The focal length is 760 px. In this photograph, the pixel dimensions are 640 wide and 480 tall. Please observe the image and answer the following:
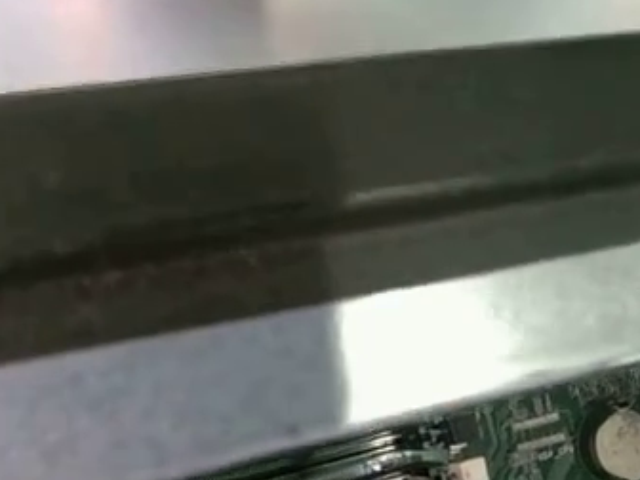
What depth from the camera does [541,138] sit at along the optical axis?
43 millimetres

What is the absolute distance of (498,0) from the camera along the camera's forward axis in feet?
0.877

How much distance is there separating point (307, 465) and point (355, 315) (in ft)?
0.504

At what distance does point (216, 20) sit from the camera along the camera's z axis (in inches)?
9.25

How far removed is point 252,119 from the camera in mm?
37

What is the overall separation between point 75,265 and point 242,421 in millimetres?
10

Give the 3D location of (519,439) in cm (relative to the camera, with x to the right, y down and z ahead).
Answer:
(5.3, 5.4, 20.3)

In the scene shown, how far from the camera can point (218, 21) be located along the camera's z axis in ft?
0.771

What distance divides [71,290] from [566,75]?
0.097ft

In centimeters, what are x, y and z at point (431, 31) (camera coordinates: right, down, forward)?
(3.6, -6.8, 25.6)

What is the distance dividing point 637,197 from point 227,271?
2.4 centimetres

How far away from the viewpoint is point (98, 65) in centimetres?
22.0

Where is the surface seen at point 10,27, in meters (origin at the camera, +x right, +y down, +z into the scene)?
(-0.088, -0.060, 0.215)

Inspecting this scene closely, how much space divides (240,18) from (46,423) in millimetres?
220

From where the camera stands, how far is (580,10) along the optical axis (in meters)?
0.276

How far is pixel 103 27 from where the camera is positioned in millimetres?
224

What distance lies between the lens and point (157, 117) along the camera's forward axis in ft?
0.116
